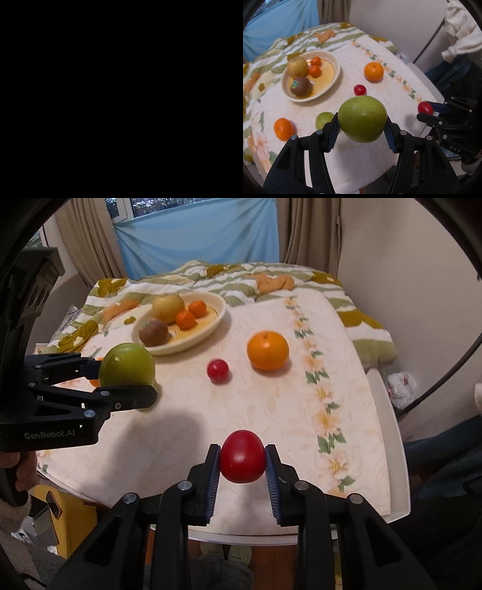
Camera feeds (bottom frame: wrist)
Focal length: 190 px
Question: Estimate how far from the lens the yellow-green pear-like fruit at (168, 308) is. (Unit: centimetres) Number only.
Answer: 30.9

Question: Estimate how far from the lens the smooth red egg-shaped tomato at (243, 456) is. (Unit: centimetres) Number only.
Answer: 10.7

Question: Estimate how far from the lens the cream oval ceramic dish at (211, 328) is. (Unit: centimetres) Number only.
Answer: 27.8

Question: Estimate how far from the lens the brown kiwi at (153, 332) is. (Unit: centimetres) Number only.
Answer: 27.9

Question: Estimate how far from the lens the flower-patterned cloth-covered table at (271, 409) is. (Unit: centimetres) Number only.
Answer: 23.1

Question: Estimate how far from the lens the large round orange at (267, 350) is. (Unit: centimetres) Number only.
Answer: 23.1

